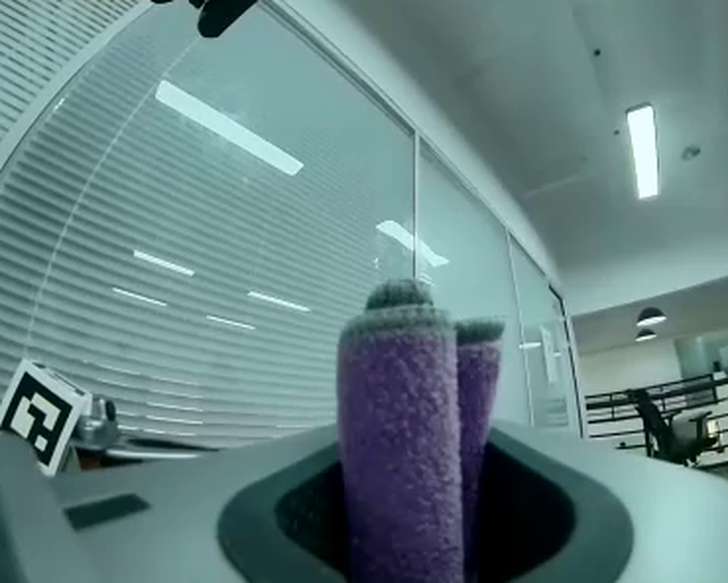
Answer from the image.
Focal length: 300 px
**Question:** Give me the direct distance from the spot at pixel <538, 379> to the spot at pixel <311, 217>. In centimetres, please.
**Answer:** 178.9 centimetres

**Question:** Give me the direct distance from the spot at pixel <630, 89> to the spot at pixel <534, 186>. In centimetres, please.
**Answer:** 153.6 centimetres

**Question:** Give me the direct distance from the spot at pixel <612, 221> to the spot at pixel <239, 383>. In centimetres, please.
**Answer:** 433.5 centimetres

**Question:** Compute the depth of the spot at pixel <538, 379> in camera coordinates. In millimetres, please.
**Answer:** 1734 millimetres

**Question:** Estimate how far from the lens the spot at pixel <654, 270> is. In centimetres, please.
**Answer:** 243.5 centimetres

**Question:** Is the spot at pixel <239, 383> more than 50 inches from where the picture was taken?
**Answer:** no

